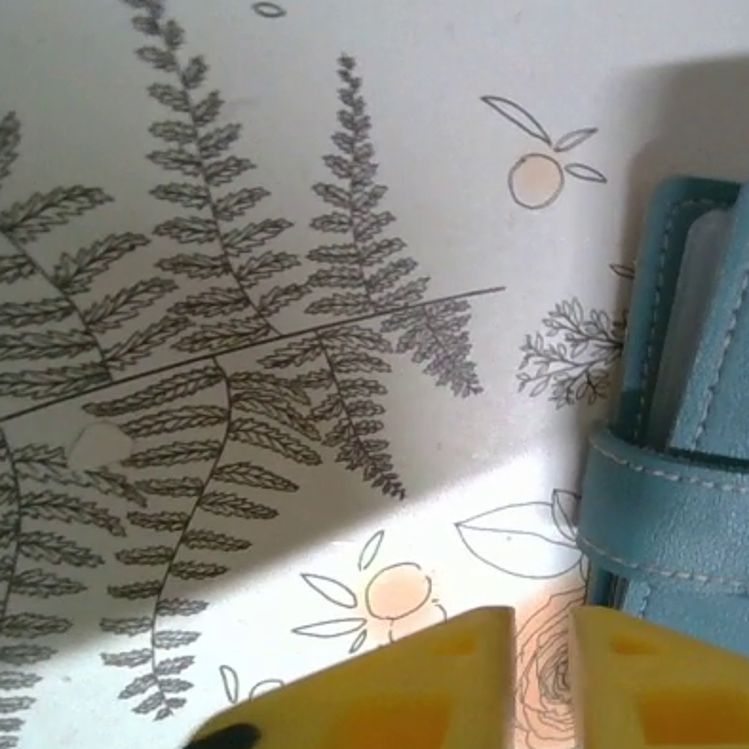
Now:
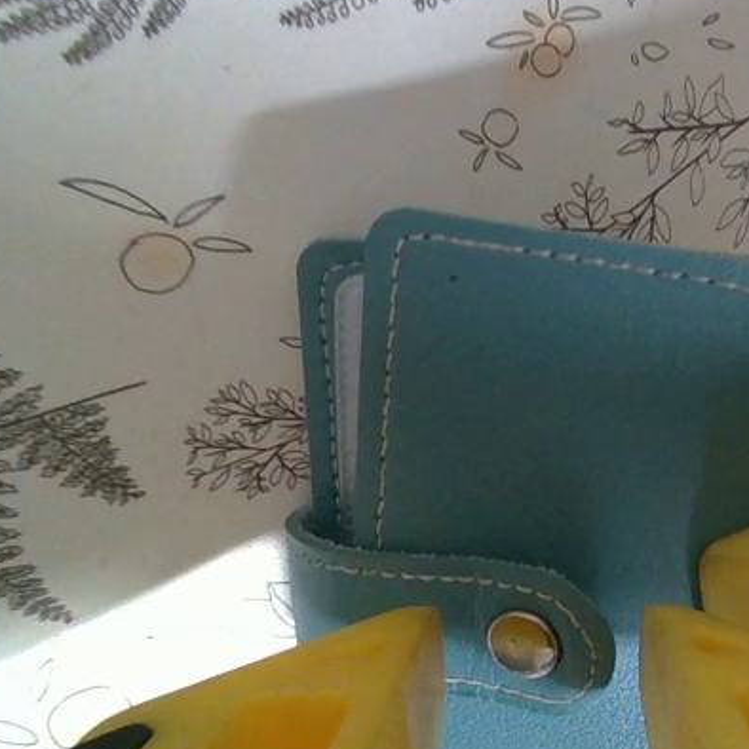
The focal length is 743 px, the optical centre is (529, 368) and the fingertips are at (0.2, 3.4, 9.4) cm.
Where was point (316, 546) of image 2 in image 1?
[634, 452]
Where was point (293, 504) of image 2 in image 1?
[590, 419]
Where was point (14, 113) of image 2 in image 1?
[462, 31]
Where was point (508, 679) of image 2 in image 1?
out of view
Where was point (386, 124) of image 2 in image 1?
[726, 85]
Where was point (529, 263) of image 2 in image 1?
out of view
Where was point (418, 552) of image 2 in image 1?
[736, 466]
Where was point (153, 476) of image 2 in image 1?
[491, 374]
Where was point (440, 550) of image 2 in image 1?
out of view
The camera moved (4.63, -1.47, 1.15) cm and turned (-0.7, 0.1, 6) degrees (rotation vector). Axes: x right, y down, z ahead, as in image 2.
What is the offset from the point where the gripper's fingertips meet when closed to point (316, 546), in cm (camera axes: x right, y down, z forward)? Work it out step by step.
Same point in image 1: (634, 452)
Lens distortion: small
Without the rotation = (634, 452) rotated by (0.7, -0.1, -6) degrees = (640, 431)
Disparity in x = 640 - 316 = 324 px
Pixels from centre = 640 - 529 = 111 px
Depth = (focal length · move right - pixels from centre · move ahead) / disparity = (743 · 4.63 - 111 · 1.15) / 324 = (3440.09 - 127.65) / 324 = 3312.44 / 324 = 10.2 cm
Right of the camera = (x - centre x) · depth / focal length = (316 - 529) · 10.2 / 743 = -2.9 cm
Down from the camera = (y - centre y) · depth / focal length = (546 - 368) · 10.2 / 743 = 2.4 cm
From the fingertips = (right, down, depth) - fingertips = (-2.9, 2.4, 10.2) - (0.2, 3.4, 9.4) = (-3.1, -1.0, 0.8) cm
Would the fingertips close on that exact spot? maybe
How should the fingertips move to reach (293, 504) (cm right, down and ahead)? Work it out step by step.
Same point in image 1: (590, 419)
Lens distortion: small
Without the rotation = (590, 419) rotated by (0.7, -0.1, -6) degrees = (593, 403)
Disparity in x = 593 - 293 = 300 px
Pixels from centre = 593 - 529 = 64 px
Depth = (focal length · move right - pixels from centre · move ahead) / disparity = (743 · 4.63 - 64 · 1.15) / 300 = (3440.09 - 73.6) / 300 = 3366.49 / 300 = 11.2 cm
Right of the camera = (x - centre x) · depth / focal length = (293 - 529) · 11.2 / 743 = -3.6 cm
Down from the camera = (y - centre y) · depth / focal length = (504 - 368) · 11.2 / 743 = 2.1 cm
From the fingertips = (right, down, depth) - fingertips = (-3.6, 2.1, 11.2) - (0.2, 3.4, 9.4) = (-3.8, -1.3, 1.8) cm
Would the fingertips close on that exact spot? no
